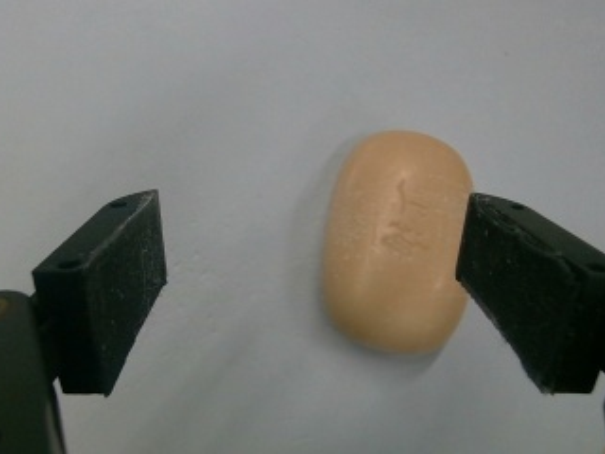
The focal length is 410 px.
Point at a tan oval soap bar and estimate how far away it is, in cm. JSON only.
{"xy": [396, 296], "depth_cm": 14.7}
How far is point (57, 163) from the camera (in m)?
0.193
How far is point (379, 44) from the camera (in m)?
0.216
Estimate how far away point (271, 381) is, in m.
0.160
